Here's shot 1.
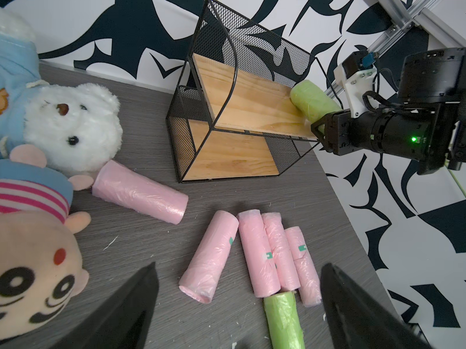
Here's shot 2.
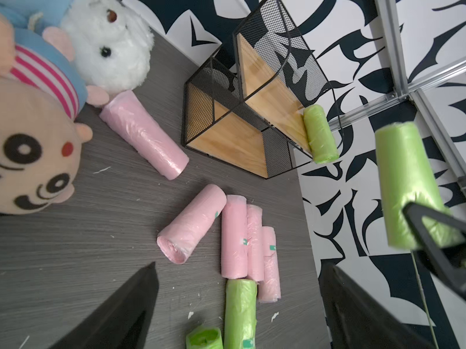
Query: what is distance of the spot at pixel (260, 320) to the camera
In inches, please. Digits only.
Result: 16.7
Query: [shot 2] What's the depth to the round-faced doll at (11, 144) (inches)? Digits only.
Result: 5.6
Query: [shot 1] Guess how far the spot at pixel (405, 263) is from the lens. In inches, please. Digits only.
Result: 23.7
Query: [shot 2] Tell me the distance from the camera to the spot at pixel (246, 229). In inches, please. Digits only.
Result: 15.8
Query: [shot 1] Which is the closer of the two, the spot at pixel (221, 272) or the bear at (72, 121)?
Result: bear at (72, 121)
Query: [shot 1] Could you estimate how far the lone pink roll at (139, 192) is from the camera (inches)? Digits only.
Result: 12.0
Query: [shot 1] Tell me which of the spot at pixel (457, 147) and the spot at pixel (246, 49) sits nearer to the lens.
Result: spot at pixel (457, 147)
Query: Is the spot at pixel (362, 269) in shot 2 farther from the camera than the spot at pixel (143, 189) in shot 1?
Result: yep
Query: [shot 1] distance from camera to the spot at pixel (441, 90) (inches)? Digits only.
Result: 8.5
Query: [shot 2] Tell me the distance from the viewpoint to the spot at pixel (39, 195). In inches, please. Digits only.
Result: 7.0
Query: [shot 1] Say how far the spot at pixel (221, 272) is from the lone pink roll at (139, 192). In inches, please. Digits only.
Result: 7.7
